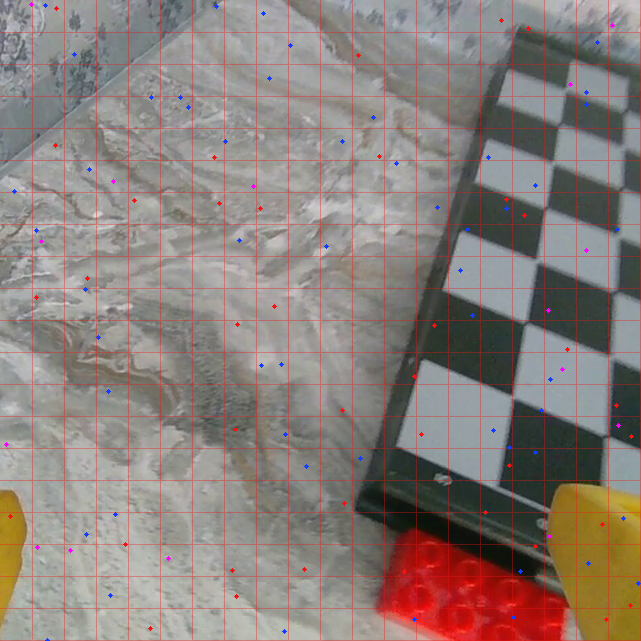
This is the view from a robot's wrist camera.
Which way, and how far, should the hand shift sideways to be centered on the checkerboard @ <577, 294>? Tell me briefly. 14.0 cm to the right, more or less.
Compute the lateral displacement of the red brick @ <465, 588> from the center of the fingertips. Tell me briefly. Approximately 6.7 cm to the right.
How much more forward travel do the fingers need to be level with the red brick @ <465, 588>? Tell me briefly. Approximately 6.2 cm.
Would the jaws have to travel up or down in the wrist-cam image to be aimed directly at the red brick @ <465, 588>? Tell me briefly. It has to go down to point at the red brick @ <465, 588>.
